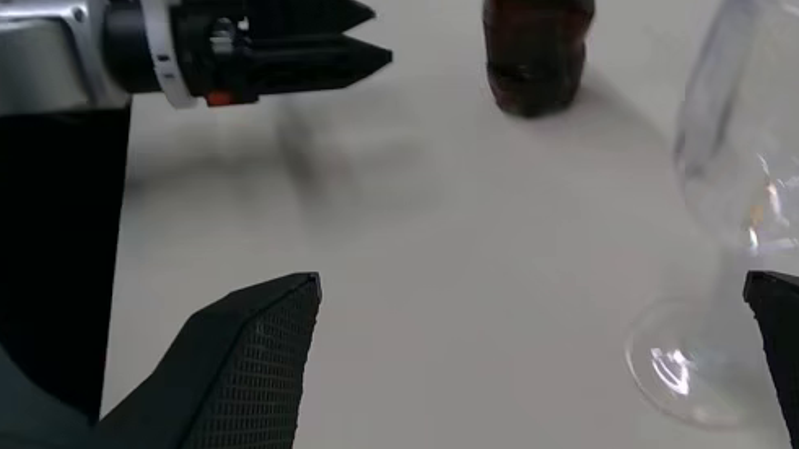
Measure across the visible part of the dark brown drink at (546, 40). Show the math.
Physical size ≈ 6.1 cm
Edges: (485, 40), (583, 40)
Size in pixels = 583 − 485 = 98 px
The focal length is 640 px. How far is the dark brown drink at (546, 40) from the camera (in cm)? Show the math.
Depth = focal length × physical size / size in pixels = 640 × 6.1 / 98 = 39.8 cm
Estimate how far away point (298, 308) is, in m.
0.09
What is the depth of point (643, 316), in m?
0.32
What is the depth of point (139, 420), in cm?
6.1
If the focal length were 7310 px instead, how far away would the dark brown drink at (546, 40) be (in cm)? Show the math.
Depth = focal length × physical size / size in pixels = 7310 × 6.1 / 98 = 455.0 cm
